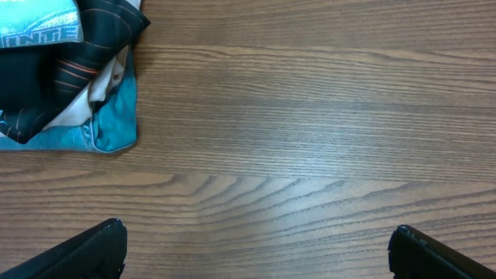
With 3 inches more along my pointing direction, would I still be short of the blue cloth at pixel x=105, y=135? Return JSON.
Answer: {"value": true}
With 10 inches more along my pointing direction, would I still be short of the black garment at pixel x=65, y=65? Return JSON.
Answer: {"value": false}
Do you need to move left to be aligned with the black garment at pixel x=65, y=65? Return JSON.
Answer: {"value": true}
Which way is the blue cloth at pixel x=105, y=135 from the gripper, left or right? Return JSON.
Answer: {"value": "left"}
